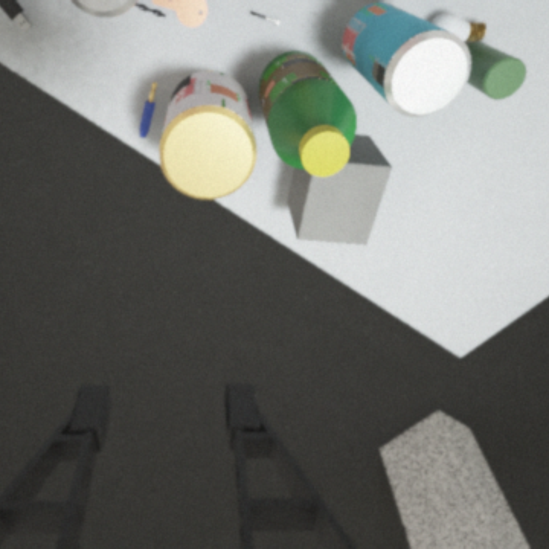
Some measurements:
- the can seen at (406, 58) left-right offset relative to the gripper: 13.6 centimetres right
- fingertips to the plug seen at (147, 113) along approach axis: 36.4 centimetres
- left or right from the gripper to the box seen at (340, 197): Right
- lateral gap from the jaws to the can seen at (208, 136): 1.5 centimetres right
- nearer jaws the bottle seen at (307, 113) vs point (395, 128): The bottle seen at (307, 113)
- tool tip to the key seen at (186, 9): 37.1 centimetres
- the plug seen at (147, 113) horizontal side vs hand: Left
